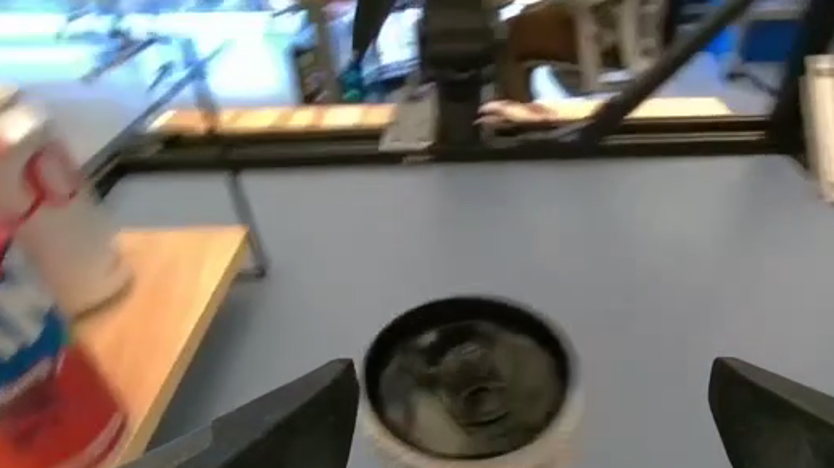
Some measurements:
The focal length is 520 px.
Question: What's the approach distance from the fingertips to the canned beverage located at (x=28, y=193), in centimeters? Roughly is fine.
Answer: 18cm.

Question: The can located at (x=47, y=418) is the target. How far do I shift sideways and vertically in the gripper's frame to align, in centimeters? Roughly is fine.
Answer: 19cm to the left; 6cm down.

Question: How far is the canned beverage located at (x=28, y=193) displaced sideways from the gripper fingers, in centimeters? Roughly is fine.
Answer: 26cm to the left.

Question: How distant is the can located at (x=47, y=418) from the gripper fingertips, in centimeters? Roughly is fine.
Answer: 22cm.

